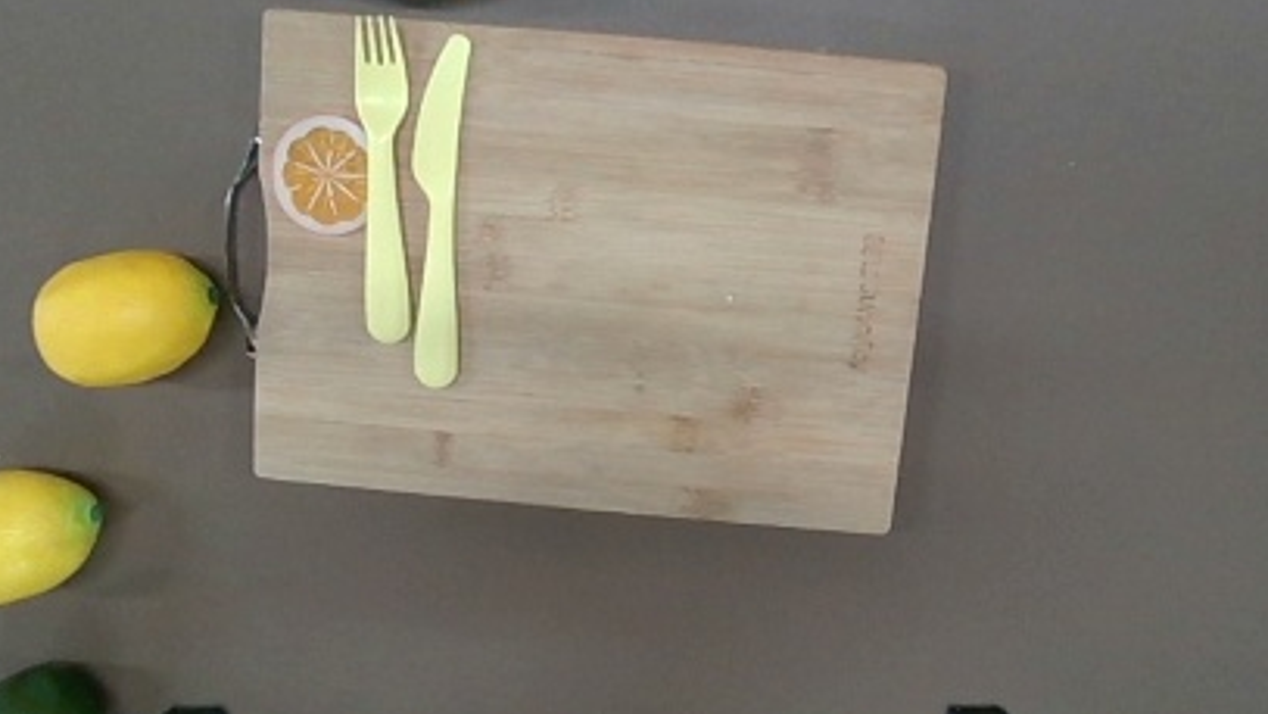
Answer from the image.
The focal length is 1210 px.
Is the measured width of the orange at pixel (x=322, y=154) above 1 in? Yes
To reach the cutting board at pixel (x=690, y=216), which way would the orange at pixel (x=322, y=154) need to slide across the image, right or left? Right
